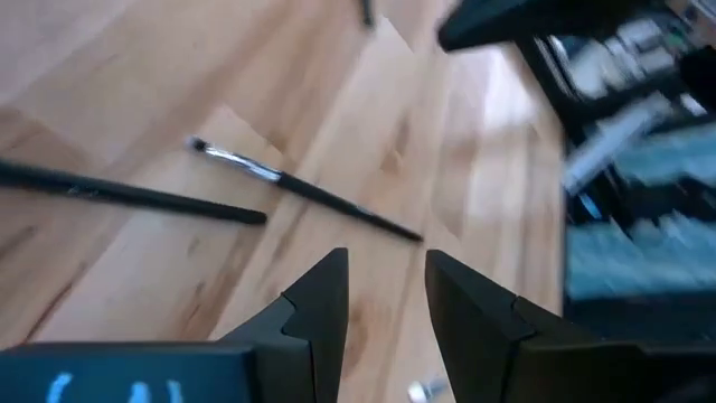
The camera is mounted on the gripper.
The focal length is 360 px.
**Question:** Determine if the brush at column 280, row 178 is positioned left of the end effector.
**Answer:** Yep

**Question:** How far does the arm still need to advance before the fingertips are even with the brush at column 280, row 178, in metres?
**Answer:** 0.054

